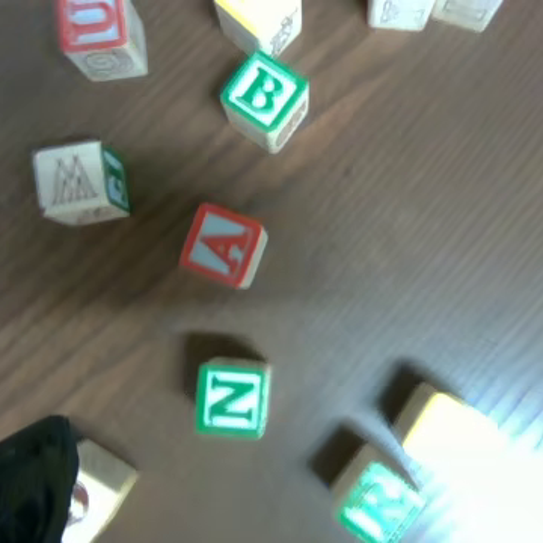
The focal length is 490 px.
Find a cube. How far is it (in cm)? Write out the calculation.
Pixel: (98, 32)
Edges: (59, 40), (144, 40)
Apparent size = 144 - 59 = 85 px
Real size: about 3.8 cm
Distance from the camera = focal length * real size / apparent size = 490 * 3.8 / 85 = 21.9 cm
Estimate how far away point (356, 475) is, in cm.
21.8
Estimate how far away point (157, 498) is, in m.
0.237
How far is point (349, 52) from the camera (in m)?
0.254
